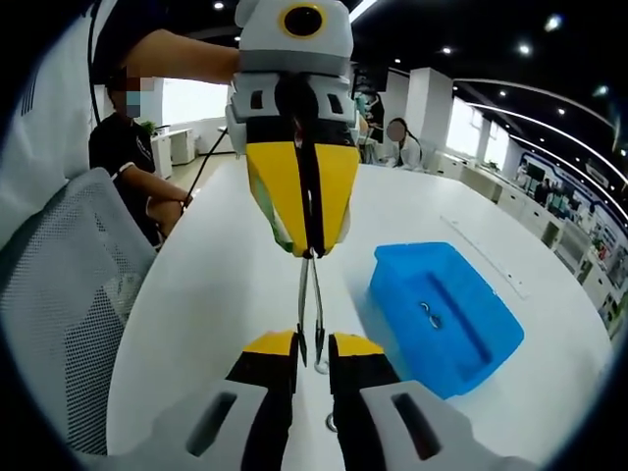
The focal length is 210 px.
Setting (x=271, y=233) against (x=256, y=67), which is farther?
(x=271, y=233)

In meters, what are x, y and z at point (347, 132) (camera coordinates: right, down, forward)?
(0.016, -0.054, 0.093)

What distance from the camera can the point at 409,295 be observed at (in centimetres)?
15.8

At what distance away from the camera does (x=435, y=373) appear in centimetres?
11.4

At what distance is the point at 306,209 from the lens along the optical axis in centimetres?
7.8

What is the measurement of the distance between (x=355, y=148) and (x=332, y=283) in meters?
0.17

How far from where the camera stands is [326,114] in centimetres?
9.7

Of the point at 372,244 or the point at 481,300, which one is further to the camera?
the point at 372,244

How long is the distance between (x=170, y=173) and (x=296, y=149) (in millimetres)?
3809

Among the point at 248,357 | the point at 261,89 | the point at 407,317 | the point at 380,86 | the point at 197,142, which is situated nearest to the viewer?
the point at 248,357

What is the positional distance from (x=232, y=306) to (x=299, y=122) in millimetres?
175

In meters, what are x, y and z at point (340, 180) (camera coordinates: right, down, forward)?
(0.010, -0.024, 0.082)

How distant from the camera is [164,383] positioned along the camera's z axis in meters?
0.10

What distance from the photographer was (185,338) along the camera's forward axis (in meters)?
0.15

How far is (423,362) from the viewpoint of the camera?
0.13 m

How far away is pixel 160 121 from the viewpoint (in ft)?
10.13

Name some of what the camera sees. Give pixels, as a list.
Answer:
- grey mesh chair (69, 295)
- tweezers (303, 295)

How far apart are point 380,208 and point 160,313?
0.43 metres
